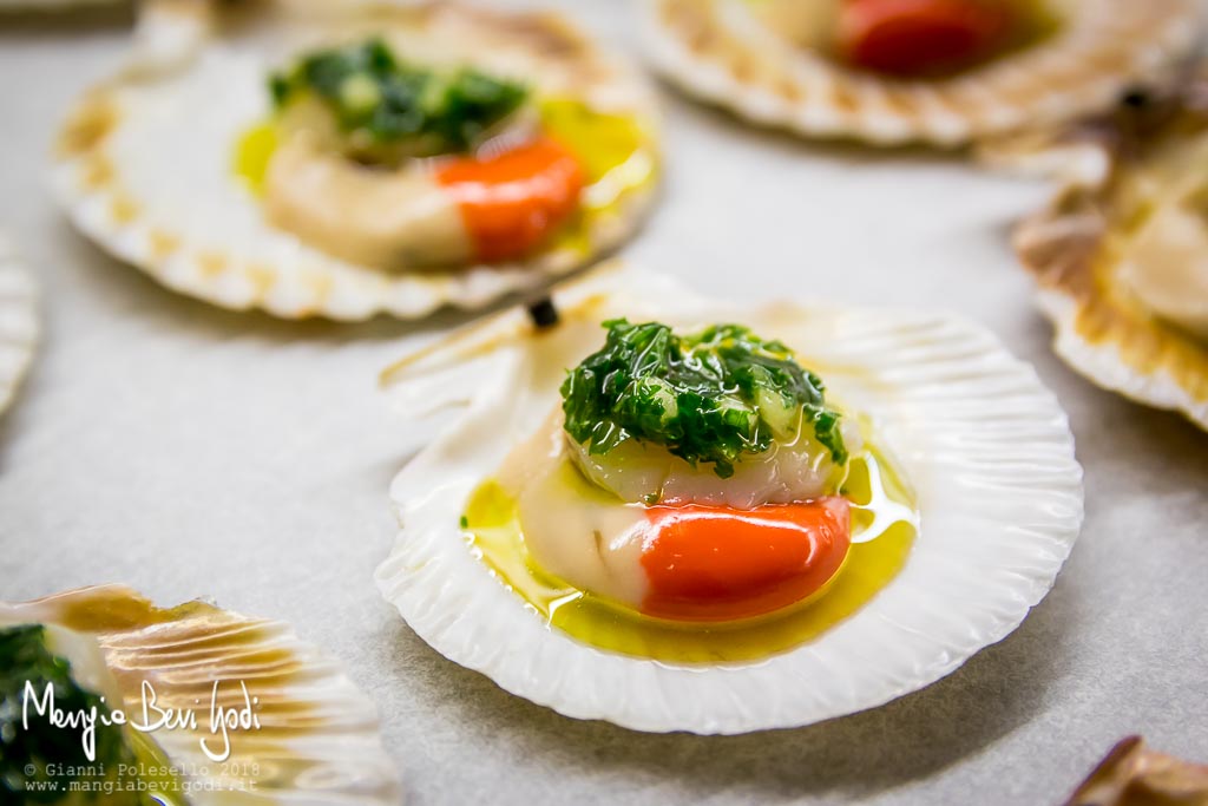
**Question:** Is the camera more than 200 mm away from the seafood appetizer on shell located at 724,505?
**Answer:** yep

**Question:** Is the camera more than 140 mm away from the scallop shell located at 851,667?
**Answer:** yep

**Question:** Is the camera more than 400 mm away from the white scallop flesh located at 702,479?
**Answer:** nope

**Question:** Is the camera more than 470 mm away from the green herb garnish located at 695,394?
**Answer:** nope

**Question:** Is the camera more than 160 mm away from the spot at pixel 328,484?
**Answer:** yep

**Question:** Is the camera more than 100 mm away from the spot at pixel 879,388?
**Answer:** yep

